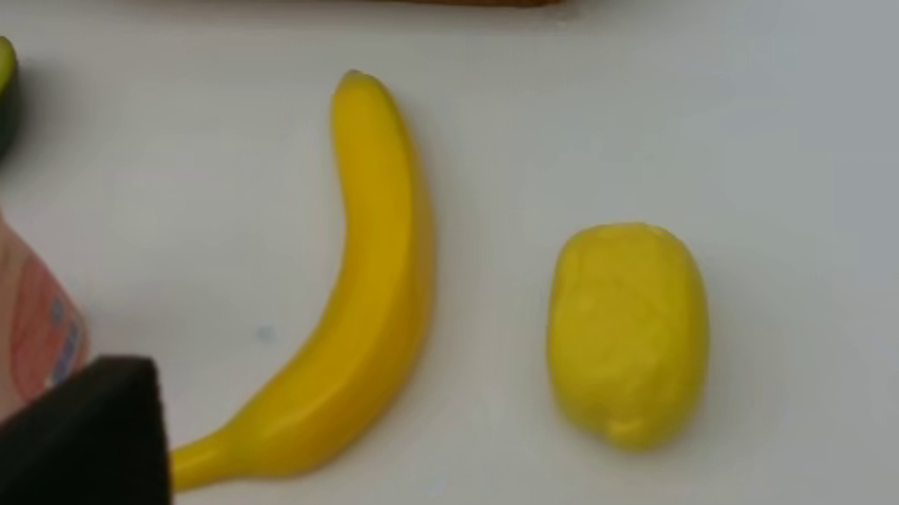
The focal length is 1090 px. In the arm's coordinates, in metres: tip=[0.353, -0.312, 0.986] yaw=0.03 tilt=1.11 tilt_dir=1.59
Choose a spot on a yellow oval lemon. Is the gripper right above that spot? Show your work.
Yellow oval lemon: pixel (628, 299)
Spot straight below the gripper: below the picture
Offset right in the picture ≈ 0.022 m
Offset up in the picture ≈ 0.147 m
Picture right, in the arm's axes = (cos(yaw), sin(yaw)) = (cos(0.03), sin(0.03)) = (1.000, 0.030)
Picture up, in the arm's axes = (-sin(yaw), cos(yaw)) = (-0.030, 1.000)
Move = offset right * picture right + offset up * picture up = 0.022 * (1.000, 0.030) + 0.147 * (-0.030, 1.000) = (0.018, 0.148) m
Target = tip + move = (0.353, -0.312) + (0.018, 0.148) = (0.371, -0.164) m
Length of the move = sqrt(0.018^2 + 0.148^2) = 0.149 m
Lined up (within 0.02 m)? 0.149 >= 0.02, so no
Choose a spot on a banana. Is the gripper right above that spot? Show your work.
Banana: pixel (346, 375)
Spot straight below the gripper: below the picture
Offset right in the picture ≈ -0.075 m
Offset up in the picture ≈ 0.133 m
Picture right, in the arm's axes = (cos(yaw), sin(yaw)) = (cos(0.03), sin(0.03)) = (1.000, 0.030)
Picture up, in the arm's axes = (-sin(yaw), cos(yaw)) = (-0.030, 1.000)
Move = offset right * picture right + offset up * picture up = -0.075 * (1.000, 0.030) + 0.133 * (-0.030, 1.000) = (-0.079, 0.131) m
Target = tip + move = (0.353, -0.312) + (-0.079, 0.131) = (0.274, -0.181) m
Length of the move = sqrt((-0.079)^2 + 0.131^2) = 0.153 m
Lined up (within 0.02 m)? 0.153 >= 0.02, so no
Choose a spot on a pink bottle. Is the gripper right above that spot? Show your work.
Pink bottle: pixel (37, 335)
Spot straight below the gripper: below the picture
Offset right in the picture ≈ -0.185 m
Offset up in the picture ≈ 0.147 m
Picture right, in the arm's axes = (cos(yaw), sin(yaw)) = (cos(0.03), sin(0.03)) = (1.000, 0.030)
Picture up, in the arm's axes = (-sin(yaw), cos(yaw)) = (-0.030, 1.000)
Move = offset right * picture right + offset up * picture up = -0.185 * (1.000, 0.030) + 0.147 * (-0.030, 1.000) = (-0.189, 0.141) m
Target = tip + move = (0.353, -0.312) + (-0.189, 0.141) = (0.164, -0.171) m
Length of the move = sqrt((-0.189)^2 + 0.141^2) = 0.236 m
Lined up (within 0.02 m)? 0.236 >= 0.02, so no
